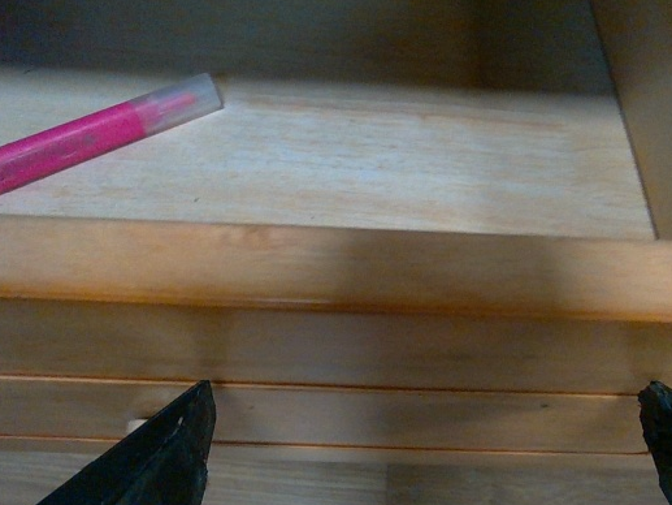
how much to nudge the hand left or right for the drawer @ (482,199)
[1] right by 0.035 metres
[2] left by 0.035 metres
1
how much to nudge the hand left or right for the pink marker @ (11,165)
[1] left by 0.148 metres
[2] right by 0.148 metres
1
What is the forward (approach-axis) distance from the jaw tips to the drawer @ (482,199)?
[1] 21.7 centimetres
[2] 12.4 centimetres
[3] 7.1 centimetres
2
